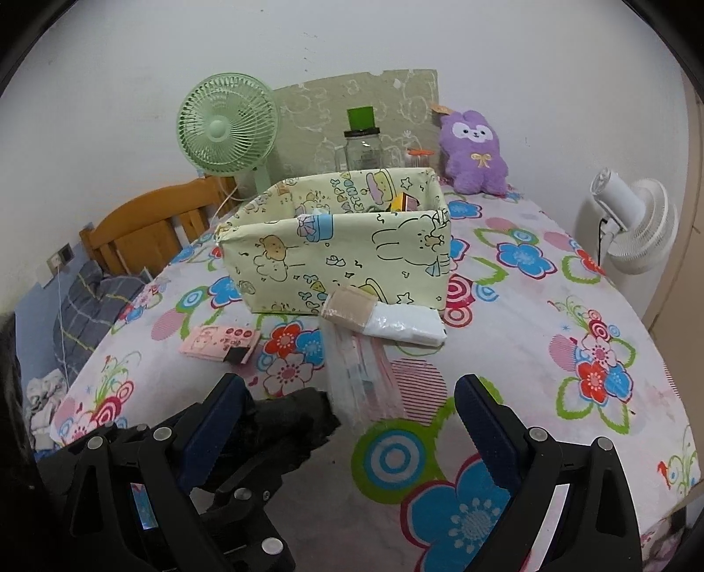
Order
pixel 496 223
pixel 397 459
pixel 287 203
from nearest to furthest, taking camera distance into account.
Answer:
pixel 397 459
pixel 287 203
pixel 496 223

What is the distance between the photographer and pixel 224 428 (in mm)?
86

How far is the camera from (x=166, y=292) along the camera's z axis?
35.2 centimetres

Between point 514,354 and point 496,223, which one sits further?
point 496,223

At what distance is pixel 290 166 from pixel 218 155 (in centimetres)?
25.1

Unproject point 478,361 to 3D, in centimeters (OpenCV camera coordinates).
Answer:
(9.8, 4.6, 18.6)

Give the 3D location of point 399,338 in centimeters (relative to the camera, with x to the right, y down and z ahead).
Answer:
(3.7, 2.7, 19.9)

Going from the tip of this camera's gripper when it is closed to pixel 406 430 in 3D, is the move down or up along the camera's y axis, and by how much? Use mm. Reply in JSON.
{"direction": "down", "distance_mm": 46}

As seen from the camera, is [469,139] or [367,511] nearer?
[367,511]

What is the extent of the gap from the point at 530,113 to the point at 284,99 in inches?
24.22

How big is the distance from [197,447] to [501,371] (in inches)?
7.65

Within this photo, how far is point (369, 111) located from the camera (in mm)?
428

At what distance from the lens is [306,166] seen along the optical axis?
0.629 m

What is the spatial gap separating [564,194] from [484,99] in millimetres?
351

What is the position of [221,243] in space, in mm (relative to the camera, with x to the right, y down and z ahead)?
(-110, -49, 211)

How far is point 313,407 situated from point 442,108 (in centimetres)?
64.7

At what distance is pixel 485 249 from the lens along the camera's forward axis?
0.999 feet

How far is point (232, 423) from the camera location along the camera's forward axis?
0.305 ft

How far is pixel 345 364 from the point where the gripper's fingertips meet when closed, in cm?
5.2

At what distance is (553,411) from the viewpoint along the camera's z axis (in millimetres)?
138

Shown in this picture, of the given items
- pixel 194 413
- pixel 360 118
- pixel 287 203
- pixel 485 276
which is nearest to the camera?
pixel 194 413

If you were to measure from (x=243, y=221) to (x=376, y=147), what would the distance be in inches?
13.70

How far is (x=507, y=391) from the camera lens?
160 millimetres

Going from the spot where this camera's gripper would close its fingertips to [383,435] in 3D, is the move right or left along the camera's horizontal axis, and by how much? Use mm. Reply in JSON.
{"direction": "right", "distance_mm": 20}

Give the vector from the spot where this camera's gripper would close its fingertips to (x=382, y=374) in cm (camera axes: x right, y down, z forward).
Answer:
(2.1, 1.3, 4.9)

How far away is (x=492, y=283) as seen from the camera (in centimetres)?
25.3

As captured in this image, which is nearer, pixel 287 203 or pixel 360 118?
pixel 287 203
